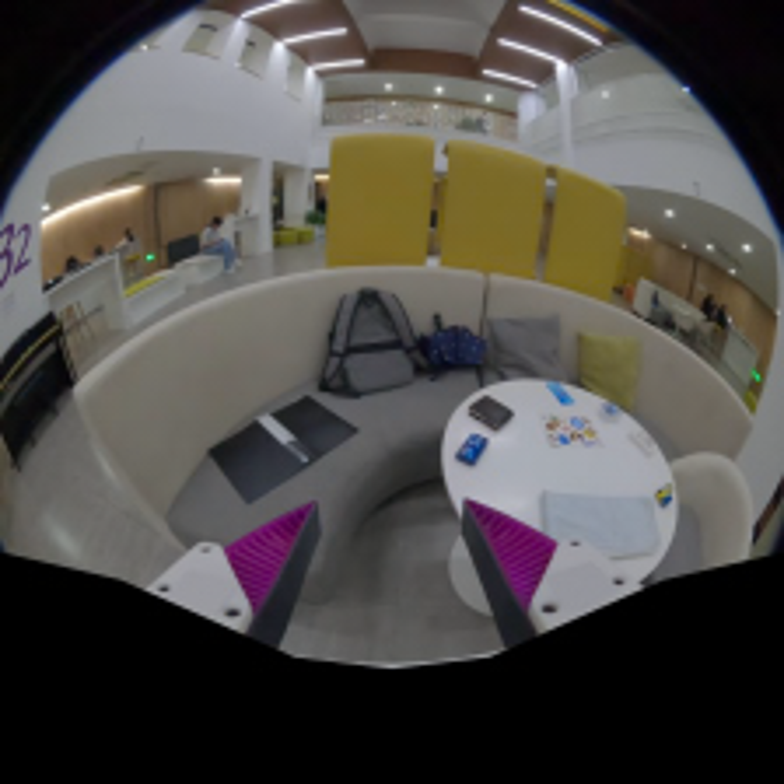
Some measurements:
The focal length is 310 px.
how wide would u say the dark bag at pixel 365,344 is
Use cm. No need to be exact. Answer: about 42 cm
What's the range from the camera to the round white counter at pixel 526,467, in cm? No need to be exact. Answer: about 72 cm
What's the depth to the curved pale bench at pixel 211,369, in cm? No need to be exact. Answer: about 94 cm
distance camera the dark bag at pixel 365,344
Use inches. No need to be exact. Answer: about 53 in
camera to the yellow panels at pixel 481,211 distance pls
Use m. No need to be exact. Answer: about 1.37 m
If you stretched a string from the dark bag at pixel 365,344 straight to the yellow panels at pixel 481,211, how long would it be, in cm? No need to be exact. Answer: about 95 cm
